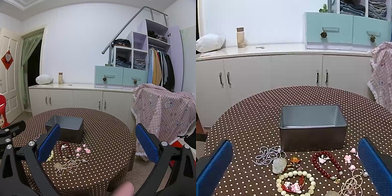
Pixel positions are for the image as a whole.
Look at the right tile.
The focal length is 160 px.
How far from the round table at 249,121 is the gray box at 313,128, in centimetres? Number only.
21.4
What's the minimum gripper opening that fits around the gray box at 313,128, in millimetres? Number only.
138
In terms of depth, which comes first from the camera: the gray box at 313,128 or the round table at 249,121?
gray box
